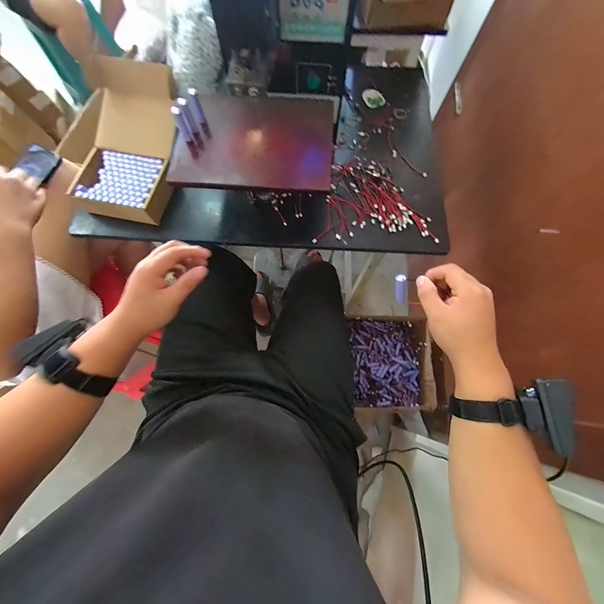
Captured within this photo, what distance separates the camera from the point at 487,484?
0.279 meters

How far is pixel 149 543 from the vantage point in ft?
0.652

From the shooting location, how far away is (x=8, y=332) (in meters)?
0.406

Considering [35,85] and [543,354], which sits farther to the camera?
[35,85]

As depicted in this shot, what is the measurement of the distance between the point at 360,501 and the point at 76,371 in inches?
41.42

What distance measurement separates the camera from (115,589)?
0.171 metres

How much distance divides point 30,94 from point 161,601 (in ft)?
6.173

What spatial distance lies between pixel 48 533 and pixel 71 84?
2065 millimetres

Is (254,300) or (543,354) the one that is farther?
(254,300)

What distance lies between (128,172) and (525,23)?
3.408 ft

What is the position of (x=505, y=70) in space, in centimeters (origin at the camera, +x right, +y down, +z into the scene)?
(57.2, -65.2, 72.9)

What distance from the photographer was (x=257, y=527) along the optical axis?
0.766ft

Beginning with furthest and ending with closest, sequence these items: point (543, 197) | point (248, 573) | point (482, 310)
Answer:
1. point (543, 197)
2. point (482, 310)
3. point (248, 573)

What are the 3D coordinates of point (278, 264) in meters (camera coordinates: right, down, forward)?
(-0.106, -0.166, 1.143)

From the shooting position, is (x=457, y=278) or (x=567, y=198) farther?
(x=567, y=198)

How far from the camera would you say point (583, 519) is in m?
0.346

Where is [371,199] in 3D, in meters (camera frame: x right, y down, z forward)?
(0.153, -0.223, 0.567)

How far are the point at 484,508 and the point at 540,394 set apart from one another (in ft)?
0.440

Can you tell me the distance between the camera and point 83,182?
517 millimetres

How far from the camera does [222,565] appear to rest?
19.8 cm

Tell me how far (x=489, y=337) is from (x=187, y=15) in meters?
0.690

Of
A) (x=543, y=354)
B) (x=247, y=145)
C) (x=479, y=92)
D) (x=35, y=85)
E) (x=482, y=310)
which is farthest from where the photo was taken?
(x=35, y=85)

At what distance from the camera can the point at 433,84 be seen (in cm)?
122.5
